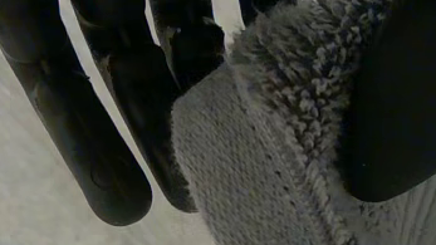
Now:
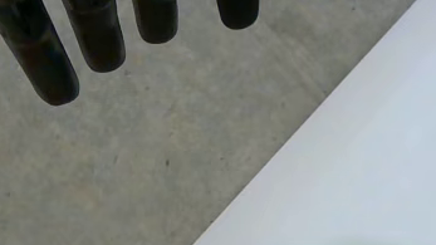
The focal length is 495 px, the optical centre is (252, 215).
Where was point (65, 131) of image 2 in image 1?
out of view
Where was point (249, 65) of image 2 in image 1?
out of view
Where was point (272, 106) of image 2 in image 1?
out of view
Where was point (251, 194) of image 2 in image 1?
out of view
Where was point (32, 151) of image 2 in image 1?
out of view
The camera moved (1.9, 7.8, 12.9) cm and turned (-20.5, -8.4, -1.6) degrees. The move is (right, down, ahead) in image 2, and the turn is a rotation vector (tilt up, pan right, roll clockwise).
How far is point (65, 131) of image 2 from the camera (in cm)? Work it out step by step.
Same point in image 1: out of view, so can't triangulate
Estimated depth: about 60.7 cm
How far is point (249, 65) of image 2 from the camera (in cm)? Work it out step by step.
Same point in image 1: out of view, so can't triangulate
Estimated depth: about 64.1 cm
